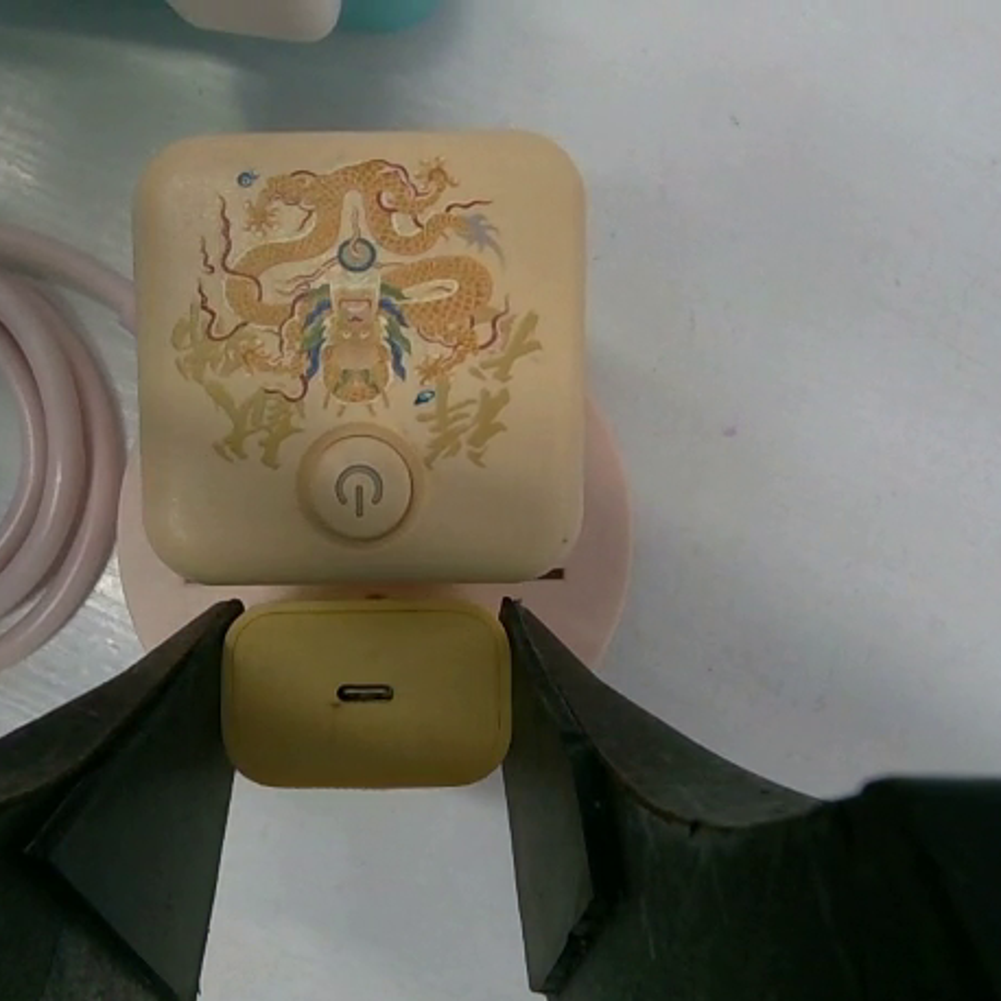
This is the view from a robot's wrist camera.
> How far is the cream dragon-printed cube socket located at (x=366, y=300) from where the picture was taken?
Estimated at 10.2cm.
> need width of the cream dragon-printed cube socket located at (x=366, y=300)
Approximately 5.4cm.
